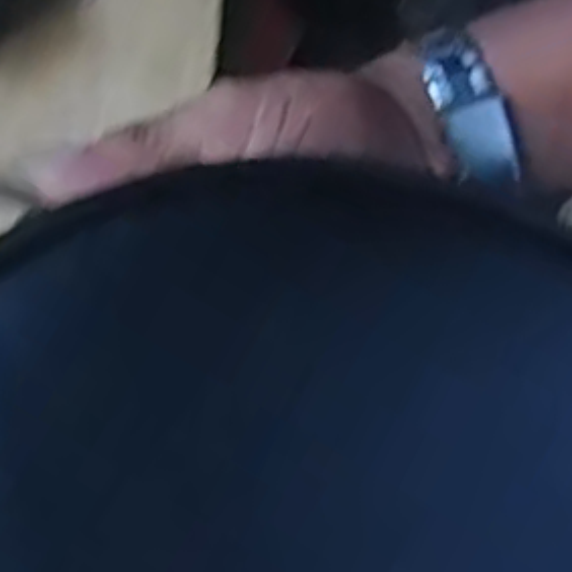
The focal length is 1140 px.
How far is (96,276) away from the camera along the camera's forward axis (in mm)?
248

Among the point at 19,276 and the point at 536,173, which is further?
the point at 536,173

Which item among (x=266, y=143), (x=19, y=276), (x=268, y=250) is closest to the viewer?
(x=19, y=276)

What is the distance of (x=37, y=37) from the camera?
54.5cm

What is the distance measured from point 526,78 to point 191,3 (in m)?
0.239

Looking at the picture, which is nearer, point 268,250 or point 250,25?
point 268,250

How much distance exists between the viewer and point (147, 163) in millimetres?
331

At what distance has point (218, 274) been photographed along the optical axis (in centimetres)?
26.1

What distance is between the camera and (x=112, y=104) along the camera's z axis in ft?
1.777

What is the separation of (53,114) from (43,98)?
0.010m

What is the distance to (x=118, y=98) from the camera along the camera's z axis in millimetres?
543

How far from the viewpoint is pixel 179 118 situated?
1.109 feet

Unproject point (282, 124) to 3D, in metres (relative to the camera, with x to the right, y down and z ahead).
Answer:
(-0.001, -0.047, 0.335)

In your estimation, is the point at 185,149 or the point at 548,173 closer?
the point at 185,149

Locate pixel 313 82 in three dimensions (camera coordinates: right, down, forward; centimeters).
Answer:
(0.9, -6.2, 34.6)

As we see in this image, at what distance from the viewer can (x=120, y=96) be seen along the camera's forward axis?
543mm

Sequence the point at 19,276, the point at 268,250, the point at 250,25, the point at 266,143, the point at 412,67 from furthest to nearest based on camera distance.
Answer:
the point at 250,25
the point at 412,67
the point at 266,143
the point at 268,250
the point at 19,276

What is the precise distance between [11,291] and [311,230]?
0.072 meters

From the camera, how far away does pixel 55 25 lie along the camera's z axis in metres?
0.546

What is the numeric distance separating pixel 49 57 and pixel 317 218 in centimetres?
31.4

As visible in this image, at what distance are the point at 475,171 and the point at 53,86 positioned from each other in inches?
9.88

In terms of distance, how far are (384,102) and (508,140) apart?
0.137 feet

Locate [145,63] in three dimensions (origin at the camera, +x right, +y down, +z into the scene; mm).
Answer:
(-68, -108, 546)
